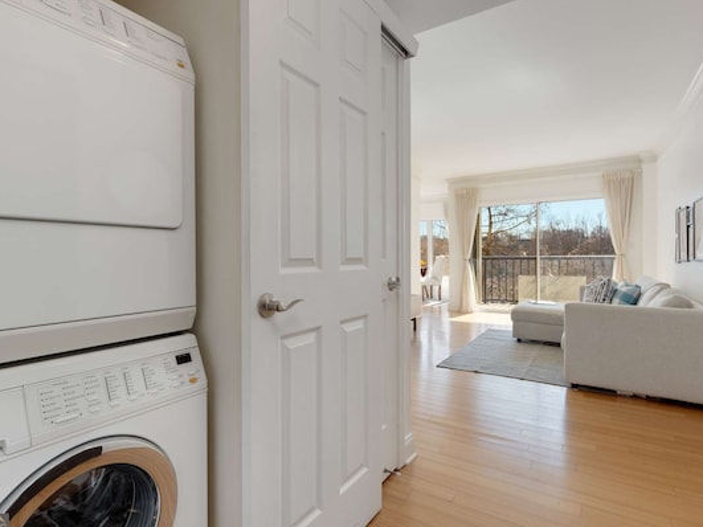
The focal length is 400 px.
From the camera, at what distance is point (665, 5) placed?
7.98 ft

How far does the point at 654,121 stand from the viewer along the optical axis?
449 centimetres

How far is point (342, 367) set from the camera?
1431mm

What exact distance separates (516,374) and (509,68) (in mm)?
2599

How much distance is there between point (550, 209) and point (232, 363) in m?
7.15

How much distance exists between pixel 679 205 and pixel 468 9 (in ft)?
12.8

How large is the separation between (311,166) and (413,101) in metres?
2.95

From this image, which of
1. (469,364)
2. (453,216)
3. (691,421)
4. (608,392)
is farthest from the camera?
(453,216)

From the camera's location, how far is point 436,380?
135 inches

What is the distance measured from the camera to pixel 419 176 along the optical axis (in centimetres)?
702

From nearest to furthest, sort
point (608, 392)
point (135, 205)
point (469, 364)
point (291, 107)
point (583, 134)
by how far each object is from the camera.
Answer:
point (135, 205) < point (291, 107) < point (608, 392) < point (469, 364) < point (583, 134)

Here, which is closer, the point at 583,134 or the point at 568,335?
the point at 568,335

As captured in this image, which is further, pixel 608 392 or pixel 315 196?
pixel 608 392

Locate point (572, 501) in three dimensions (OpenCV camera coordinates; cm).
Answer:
(97, 104, 177)

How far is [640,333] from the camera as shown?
298cm

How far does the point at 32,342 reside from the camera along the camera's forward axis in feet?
2.72

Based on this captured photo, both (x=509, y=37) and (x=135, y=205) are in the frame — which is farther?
(x=509, y=37)

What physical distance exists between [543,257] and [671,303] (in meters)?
4.22

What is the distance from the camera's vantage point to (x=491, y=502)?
1.75 m

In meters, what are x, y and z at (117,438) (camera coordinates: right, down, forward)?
(-0.52, 0.39, 0.88)

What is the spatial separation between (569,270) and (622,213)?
1210mm

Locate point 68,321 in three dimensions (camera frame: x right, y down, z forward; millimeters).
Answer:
(-619, 126, 869)

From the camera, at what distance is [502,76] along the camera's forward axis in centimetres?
333
